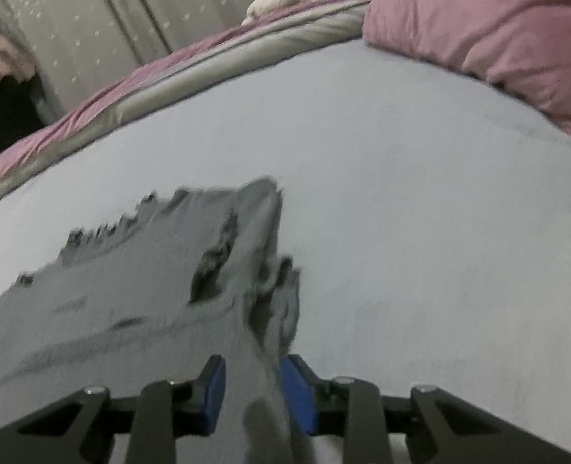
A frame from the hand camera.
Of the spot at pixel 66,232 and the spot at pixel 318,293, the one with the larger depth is the spot at pixel 66,232.
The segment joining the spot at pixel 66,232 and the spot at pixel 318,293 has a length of 41.8 centimetres.
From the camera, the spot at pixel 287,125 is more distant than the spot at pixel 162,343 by 23.9 centimetres.
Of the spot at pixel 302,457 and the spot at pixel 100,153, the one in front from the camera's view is the spot at pixel 302,457.
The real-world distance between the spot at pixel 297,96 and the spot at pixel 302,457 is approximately 51.4 centimetres.
